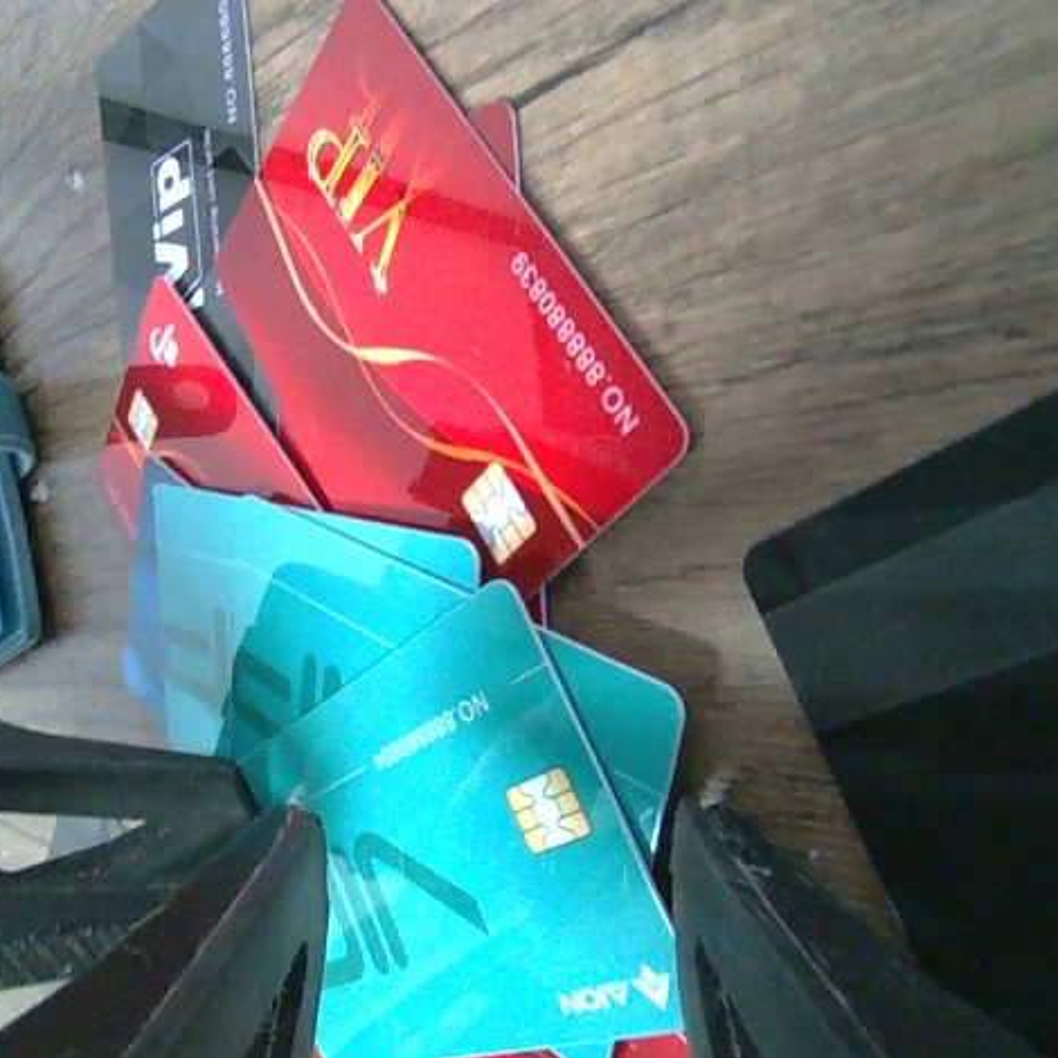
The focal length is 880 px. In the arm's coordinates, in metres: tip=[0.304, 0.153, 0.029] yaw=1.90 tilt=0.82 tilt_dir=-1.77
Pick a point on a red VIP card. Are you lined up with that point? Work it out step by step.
Red VIP card: pixel (460, 392)
Going straight down, the gripper lands at: (575, 823)
Offset right in the image ~ -0.019 m
Offset up in the image ~ 0.052 m
Image right, in the arm's axes = (cos(yaw), sin(yaw)) = (cos(1.90), sin(1.90)) = (-0.323, 0.946)
Image up, in the arm's axes = (-sin(yaw), cos(yaw)) = (-0.946, -0.323)
Move = offset right * image right + offset up * image up = -0.019 * (-0.323, 0.946) + 0.052 * (-0.946, -0.323) = (-0.043, -0.035) m
New position = tip + move = (0.304, 0.153) + (-0.043, -0.035) = (0.261, 0.118) m
Length of the move = sqrt((-0.043)**2 + (-0.035)**2) = 0.055 m
Lined up (within 0.02 m)? 0.055 >= 0.02, so no
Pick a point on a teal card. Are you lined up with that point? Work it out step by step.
Teal card: pixel (505, 928)
Going straight down, the gripper lands at: (575, 823)
Offset right in the image ~ -0.011 m
Offset up in the image ~ -0.017 m
Image right, in the arm's axes = (cos(yaw), sin(yaw)) = (cos(1.90), sin(1.90)) = (-0.323, 0.946)
Image up, in the arm's axes = (-sin(yaw), cos(yaw)) = (-0.946, -0.323)
Move = offset right * image right + offset up * image up = -0.011 * (-0.323, 0.946) + (-0.017) * (-0.946, -0.323) = (0.020, -0.005) m
New position = tip + move = (0.304, 0.153) + (0.020, -0.005) = (0.324, 0.148) m
Length of the move = sqrt(0.020**2 + (-0.005)**2) = 0.021 m
Lined up (within 0.02 m)? 0.021 >= 0.02, so no
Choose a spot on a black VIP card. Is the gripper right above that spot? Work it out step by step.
Black VIP card: pixel (176, 79)
Going straight down, the gripper lands at: (575, 823)
Offset right in the image ~ -0.091 m
Offset up in the image ~ 0.115 m
Image right, in the arm's axes = (cos(yaw), sin(yaw)) = (cos(1.90), sin(1.90)) = (-0.323, 0.946)
Image up, in the arm's axes = (-sin(yaw), cos(yaw)) = (-0.946, -0.323)
Move = offset right * image right + offset up * image up = -0.091 * (-0.323, 0.946) + 0.115 * (-0.946, -0.323) = (-0.079, -0.123) m
New position = tip + move = (0.304, 0.153) + (-0.079, -0.123) = (0.225, 0.030) m
Length of the move = sqrt((-0.079)**2 + (-0.123)**2) = 0.146 m
Lined up (within 0.02 m)? 0.146 >= 0.02, so no
